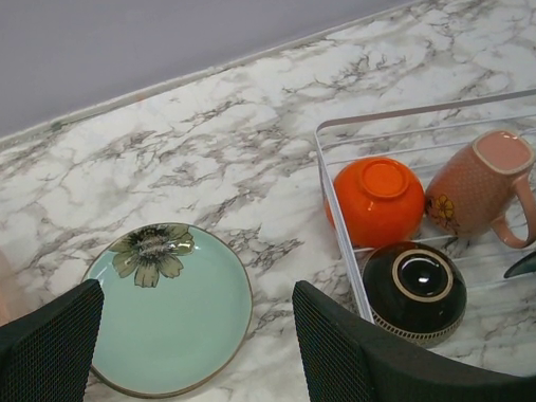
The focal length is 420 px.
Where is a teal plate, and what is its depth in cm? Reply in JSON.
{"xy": [174, 285], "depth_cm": 48.1}
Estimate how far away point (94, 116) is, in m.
0.645
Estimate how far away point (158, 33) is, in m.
0.600
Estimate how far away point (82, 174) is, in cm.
59.3
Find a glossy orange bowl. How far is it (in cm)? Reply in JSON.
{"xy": [379, 193], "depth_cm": 43.5}
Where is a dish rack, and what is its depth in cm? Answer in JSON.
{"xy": [505, 317], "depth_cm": 44.2}
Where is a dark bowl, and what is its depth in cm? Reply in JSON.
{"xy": [414, 286], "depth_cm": 38.0}
